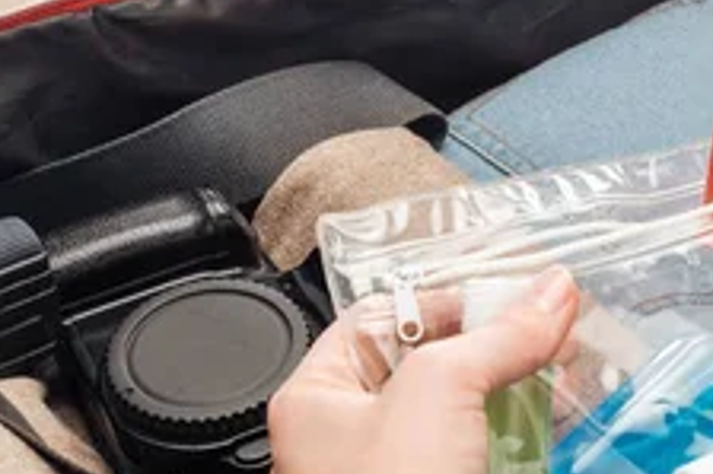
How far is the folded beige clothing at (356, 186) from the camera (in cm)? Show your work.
Opposite edges: (255, 234), (432, 146)
True span ≈ 7.8 cm
Span in the image = sqrt((432 - 255)^2 + (234 - 146)^2) = 198 px
Focal length ≈ 1740 px
Distance from the camera = focal length * true span / span in the image = 1740 * 7.8 / 198 = 68.5 cm
